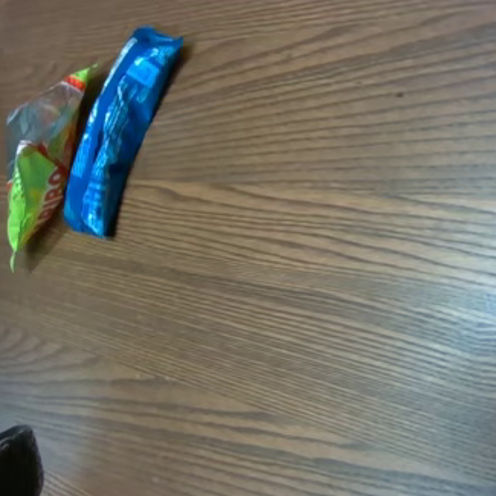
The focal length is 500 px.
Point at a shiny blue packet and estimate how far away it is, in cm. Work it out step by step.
Position in the image: (122, 112)
Edges: (80, 231), (154, 29)
Apparent span = √((154 − 80)² + (231 − 29)²) = 215 px
True span ≈ 18.8 cm
Distance = focal length × true span / apparent span = 500 × 18.8 / 215 = 43.7 cm
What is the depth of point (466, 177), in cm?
30.4
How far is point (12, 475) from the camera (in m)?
0.086
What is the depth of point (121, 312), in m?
0.441
